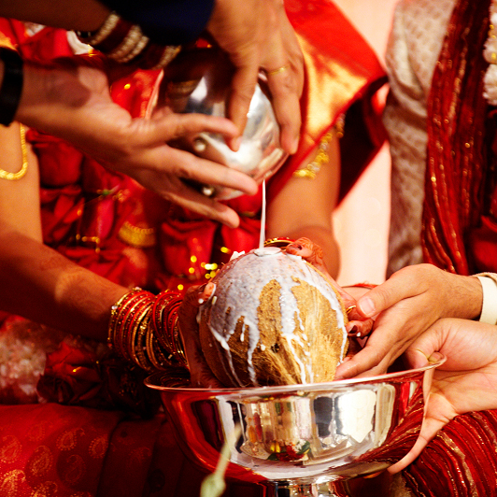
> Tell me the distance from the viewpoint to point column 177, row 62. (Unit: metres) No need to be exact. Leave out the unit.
0.83
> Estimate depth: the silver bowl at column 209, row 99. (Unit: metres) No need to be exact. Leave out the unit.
0.81
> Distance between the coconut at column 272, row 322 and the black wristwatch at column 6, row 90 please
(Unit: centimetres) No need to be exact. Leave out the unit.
29
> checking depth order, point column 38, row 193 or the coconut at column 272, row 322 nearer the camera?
coconut at column 272, row 322
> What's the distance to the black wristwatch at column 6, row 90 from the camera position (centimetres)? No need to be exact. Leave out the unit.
82
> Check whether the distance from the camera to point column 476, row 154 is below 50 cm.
nope
